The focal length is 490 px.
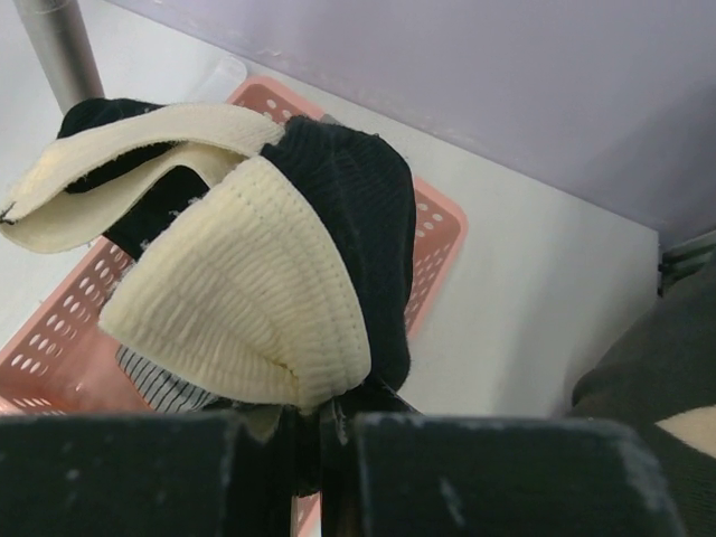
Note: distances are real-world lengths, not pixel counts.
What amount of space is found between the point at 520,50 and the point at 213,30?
280 mm

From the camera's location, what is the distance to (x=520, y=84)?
437mm

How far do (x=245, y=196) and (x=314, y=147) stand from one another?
2.0 cm

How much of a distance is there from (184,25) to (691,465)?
1.701ft

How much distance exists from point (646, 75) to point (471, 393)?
296 mm

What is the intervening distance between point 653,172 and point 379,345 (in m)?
0.50

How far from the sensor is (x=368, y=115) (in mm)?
497

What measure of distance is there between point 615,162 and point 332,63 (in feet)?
0.96

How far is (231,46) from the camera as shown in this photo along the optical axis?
46.2 cm

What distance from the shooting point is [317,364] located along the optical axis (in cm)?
9.0

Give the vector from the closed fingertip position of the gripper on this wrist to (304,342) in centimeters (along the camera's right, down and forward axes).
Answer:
(0.5, -0.3, -5.8)

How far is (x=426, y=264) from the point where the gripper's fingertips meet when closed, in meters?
0.27

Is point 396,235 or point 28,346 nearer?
point 396,235

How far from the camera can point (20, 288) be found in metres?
0.34

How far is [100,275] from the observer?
311 millimetres

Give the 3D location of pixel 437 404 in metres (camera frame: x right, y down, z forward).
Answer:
(0.068, 0.117, 0.424)

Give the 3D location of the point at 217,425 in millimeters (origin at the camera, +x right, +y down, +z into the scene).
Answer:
(-10, 11, 34)

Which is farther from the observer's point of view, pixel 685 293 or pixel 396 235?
pixel 685 293

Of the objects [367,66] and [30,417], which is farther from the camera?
[367,66]

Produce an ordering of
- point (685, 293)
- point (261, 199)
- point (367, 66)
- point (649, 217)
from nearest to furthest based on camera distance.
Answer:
point (261, 199) < point (685, 293) < point (367, 66) < point (649, 217)

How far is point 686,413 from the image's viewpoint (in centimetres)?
29.7

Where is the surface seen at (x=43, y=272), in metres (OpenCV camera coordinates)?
(-0.243, 0.003, 0.351)

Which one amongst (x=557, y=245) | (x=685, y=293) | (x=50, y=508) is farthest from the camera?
(x=557, y=245)

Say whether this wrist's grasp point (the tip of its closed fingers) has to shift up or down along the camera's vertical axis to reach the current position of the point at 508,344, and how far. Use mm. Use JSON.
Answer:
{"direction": "down", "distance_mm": 53}

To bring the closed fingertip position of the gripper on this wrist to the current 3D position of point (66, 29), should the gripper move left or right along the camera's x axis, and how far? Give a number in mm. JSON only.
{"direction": "left", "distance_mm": 105}

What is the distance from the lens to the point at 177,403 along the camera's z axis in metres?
0.32

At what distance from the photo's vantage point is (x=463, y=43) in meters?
0.41
